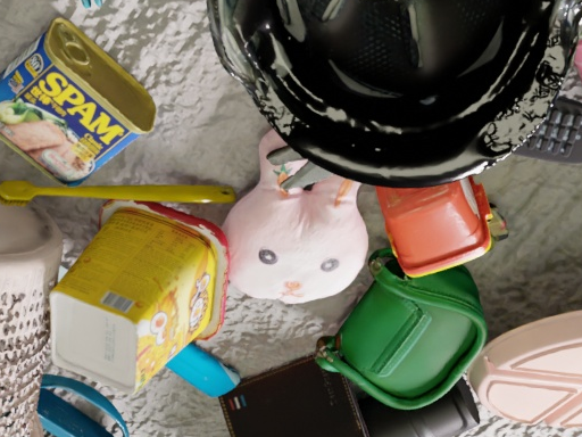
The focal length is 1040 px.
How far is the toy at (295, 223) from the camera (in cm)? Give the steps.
Edges: (271, 129), (271, 300)
Real span ≈ 13.7 cm
Span in pixels = 300 − 129 = 171 px
Depth = focal length × real span ÷ span in pixels = 1040 × 13.7 ÷ 171 = 83.3 cm
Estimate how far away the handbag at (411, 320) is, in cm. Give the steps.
Edges: (465, 266), (381, 403)
Real span ≈ 13.8 cm
Span in pixels = √((465 − 381)² + (403 − 266)²) = 161 px
Depth = focal length × real span ÷ span in pixels = 1040 × 13.8 ÷ 161 = 89.1 cm
